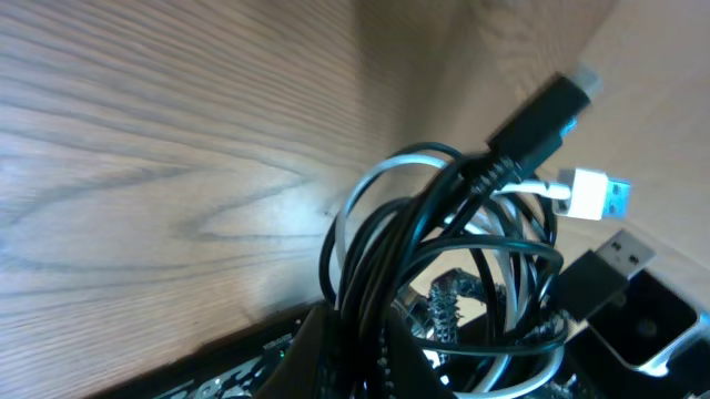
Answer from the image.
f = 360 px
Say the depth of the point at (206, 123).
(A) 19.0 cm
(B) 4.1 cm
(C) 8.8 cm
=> A
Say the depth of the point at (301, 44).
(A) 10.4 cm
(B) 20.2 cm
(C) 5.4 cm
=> B
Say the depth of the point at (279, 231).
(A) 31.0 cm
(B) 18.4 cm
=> A
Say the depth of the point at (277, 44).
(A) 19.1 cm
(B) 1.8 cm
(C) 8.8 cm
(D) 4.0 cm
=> A
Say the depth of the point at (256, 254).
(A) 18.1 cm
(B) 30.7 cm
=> B
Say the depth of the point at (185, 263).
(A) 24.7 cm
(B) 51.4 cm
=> A
